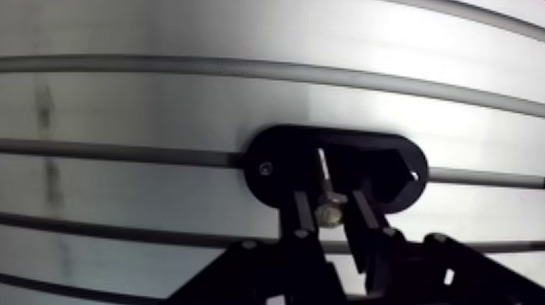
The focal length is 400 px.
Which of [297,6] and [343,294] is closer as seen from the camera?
[343,294]

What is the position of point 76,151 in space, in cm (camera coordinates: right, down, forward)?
(-11.5, -0.1, 21.1)

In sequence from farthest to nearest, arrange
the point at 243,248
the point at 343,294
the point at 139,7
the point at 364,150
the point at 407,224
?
the point at 407,224
the point at 364,150
the point at 139,7
the point at 243,248
the point at 343,294

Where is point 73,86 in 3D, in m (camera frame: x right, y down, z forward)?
(-0.110, -0.037, 0.196)

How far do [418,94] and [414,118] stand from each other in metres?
0.01

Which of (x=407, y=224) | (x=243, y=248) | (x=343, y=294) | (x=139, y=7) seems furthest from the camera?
(x=407, y=224)

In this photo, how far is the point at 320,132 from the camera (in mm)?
207

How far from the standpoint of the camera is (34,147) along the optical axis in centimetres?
20.8

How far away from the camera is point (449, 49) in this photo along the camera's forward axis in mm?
204

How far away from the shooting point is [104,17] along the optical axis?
18.8 cm

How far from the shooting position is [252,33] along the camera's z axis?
0.20 meters

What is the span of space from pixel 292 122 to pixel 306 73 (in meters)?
0.03

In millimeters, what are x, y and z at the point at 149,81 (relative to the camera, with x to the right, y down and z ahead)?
(-65, -38, 199)

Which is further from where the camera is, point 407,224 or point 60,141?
point 407,224

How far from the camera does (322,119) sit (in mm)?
211

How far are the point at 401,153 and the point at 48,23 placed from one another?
0.21 metres

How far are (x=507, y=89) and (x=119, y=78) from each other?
0.23 meters

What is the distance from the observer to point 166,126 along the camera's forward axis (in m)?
0.21

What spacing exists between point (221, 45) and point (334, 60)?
5.9 centimetres

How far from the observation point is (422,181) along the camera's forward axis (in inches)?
8.39

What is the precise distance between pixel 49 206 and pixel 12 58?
0.309 ft

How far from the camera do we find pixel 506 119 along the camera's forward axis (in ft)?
0.71

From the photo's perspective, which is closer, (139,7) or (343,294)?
(343,294)
